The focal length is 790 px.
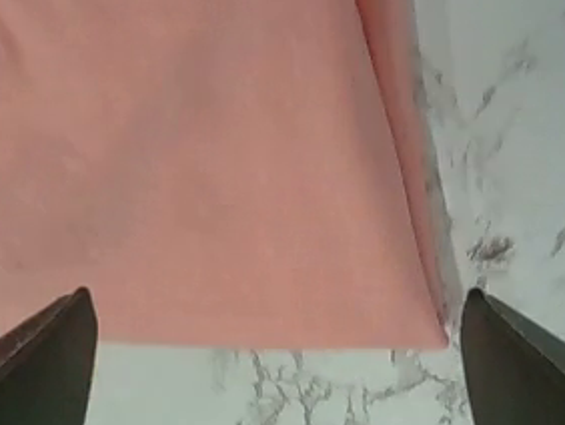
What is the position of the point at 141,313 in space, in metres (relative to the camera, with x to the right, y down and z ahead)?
(-0.046, 0.033, 0.258)

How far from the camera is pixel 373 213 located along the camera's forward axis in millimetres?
216

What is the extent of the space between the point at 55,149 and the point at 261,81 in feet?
0.273

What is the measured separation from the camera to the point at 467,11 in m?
0.205

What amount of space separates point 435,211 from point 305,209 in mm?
39

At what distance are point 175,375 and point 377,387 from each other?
0.262ft

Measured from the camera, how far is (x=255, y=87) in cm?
21.7

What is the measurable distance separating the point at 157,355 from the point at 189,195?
8.6 centimetres

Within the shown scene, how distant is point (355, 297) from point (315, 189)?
0.113ft

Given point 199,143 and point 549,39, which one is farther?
point 199,143

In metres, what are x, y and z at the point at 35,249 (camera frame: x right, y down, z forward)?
(-0.085, 0.013, 0.270)

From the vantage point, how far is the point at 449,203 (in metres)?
0.226

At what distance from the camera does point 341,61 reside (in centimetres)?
20.5

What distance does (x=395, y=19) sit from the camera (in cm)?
21.2

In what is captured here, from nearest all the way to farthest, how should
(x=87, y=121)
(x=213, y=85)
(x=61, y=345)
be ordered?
(x=61, y=345), (x=213, y=85), (x=87, y=121)

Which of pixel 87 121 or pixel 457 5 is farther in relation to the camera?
pixel 87 121

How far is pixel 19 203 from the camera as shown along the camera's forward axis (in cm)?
26.9

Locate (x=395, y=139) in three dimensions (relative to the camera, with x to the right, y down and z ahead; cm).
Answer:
(3.3, -2.1, 22.6)

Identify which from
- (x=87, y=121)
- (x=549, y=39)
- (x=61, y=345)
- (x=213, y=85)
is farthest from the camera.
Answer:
(x=87, y=121)

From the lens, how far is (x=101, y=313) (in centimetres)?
26.3

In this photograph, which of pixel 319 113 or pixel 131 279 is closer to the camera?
pixel 319 113

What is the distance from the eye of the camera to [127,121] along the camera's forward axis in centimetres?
24.2

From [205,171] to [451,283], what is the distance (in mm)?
81
